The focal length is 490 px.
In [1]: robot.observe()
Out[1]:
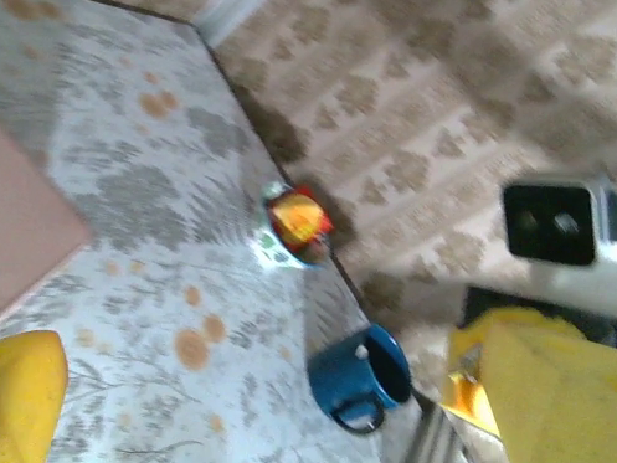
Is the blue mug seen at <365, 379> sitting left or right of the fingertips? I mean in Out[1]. right
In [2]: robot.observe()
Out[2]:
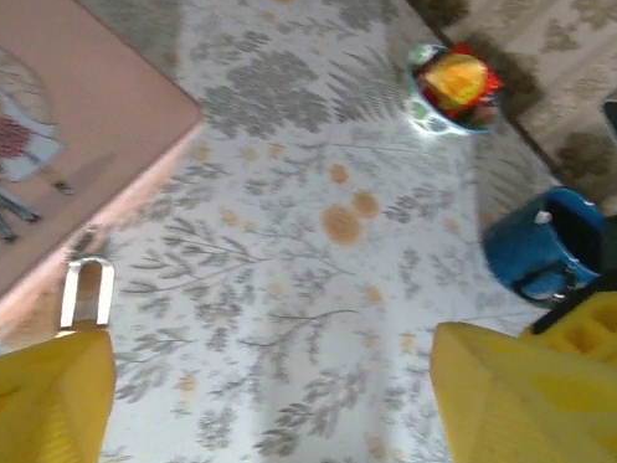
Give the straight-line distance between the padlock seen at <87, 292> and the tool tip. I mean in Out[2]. 26.4 centimetres
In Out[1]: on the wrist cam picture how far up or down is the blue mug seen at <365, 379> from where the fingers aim down by 33.2 centimetres
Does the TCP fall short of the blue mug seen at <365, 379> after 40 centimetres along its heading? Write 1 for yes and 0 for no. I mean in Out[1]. 0
